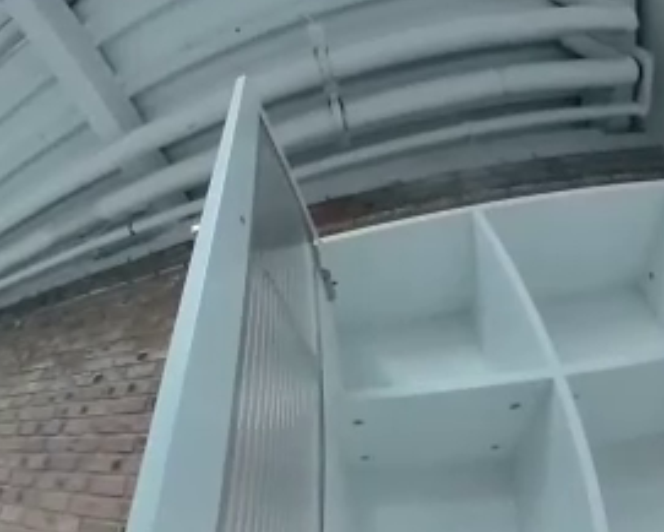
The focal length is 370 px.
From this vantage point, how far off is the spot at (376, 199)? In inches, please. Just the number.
52

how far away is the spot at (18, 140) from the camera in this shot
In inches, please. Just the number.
52

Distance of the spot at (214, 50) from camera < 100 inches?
Yes.

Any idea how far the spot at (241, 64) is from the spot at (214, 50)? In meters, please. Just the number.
0.11

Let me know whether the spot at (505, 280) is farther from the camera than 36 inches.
No.

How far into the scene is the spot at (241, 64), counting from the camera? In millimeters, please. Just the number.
1380

